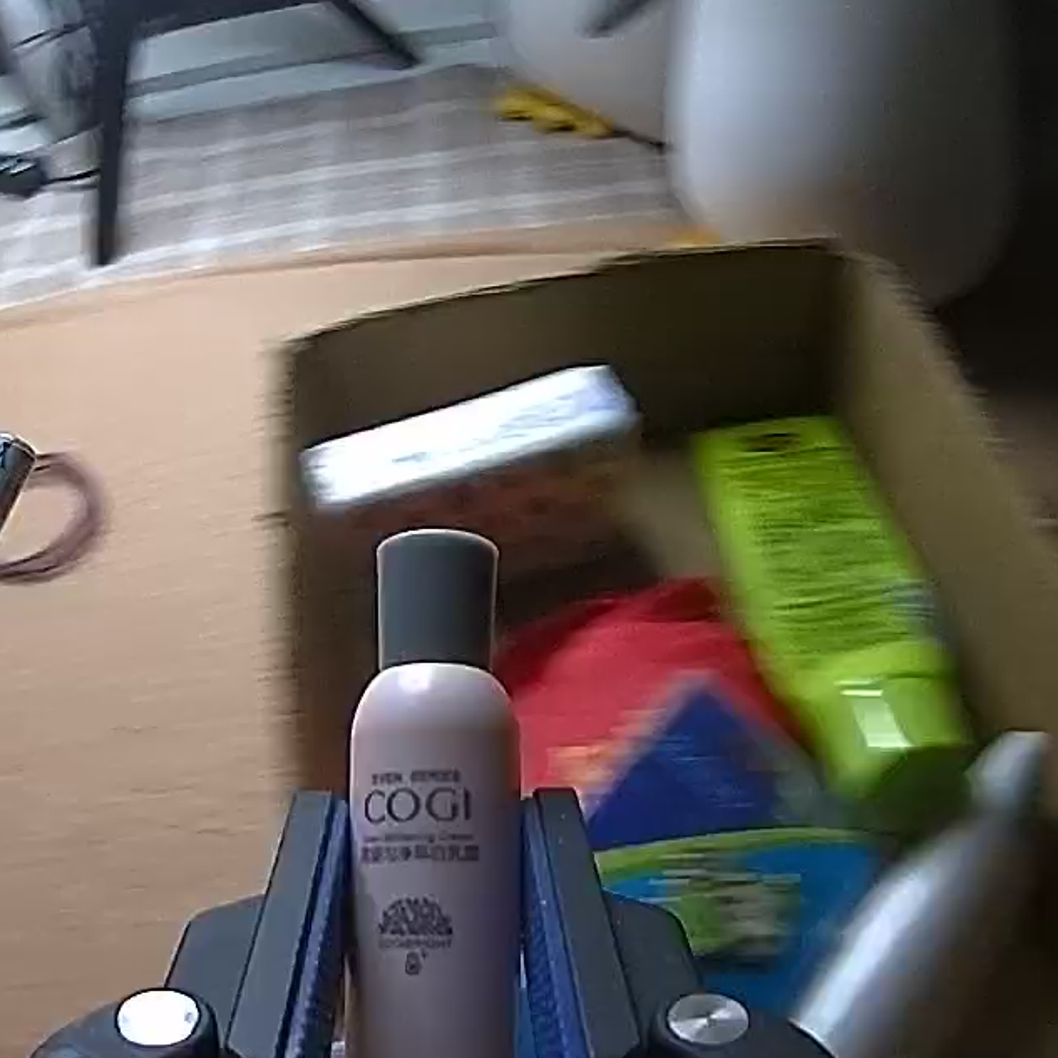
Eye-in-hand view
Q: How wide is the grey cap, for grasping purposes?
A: 0.5 inches
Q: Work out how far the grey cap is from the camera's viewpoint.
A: 4.8 inches
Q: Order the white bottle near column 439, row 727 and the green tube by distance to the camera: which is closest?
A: the white bottle
